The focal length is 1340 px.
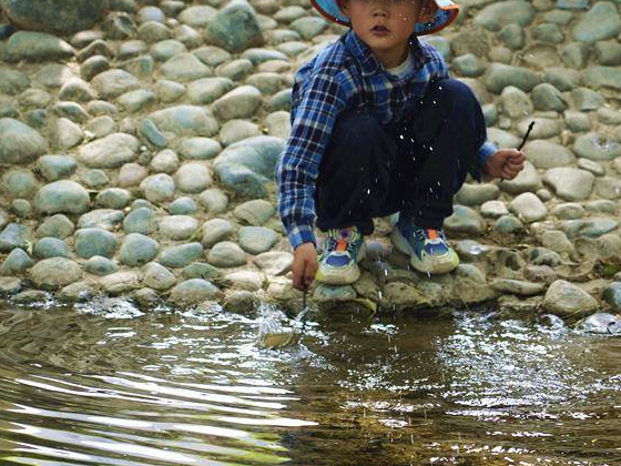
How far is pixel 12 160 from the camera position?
474 centimetres

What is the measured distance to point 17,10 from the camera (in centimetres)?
525

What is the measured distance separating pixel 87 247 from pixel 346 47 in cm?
114

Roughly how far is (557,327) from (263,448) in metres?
1.37

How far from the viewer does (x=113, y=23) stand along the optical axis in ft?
17.4

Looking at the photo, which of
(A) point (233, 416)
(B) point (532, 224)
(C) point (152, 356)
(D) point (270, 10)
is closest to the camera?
(A) point (233, 416)

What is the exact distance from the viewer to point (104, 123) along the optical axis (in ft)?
16.1

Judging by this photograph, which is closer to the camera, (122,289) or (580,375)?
(580,375)

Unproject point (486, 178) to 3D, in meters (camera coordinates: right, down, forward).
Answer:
(0.58, -0.18, 4.40)

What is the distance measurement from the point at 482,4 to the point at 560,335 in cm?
188

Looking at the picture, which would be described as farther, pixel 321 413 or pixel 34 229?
pixel 34 229

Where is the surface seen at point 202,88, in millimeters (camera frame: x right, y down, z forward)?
(-398, -536, 5011)

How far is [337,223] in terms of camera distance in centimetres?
405

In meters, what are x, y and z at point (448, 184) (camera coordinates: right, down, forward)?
(0.42, -0.15, 4.02)

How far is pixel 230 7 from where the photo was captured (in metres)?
5.30

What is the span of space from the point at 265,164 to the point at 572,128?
112cm

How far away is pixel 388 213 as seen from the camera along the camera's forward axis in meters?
4.22

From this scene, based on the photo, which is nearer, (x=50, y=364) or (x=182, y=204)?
(x=50, y=364)

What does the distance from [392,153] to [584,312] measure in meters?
0.76

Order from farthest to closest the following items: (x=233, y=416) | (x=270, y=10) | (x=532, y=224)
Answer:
(x=270, y=10)
(x=532, y=224)
(x=233, y=416)

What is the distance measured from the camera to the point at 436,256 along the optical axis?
13.5ft

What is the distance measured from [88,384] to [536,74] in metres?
2.35

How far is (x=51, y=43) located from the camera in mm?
5182
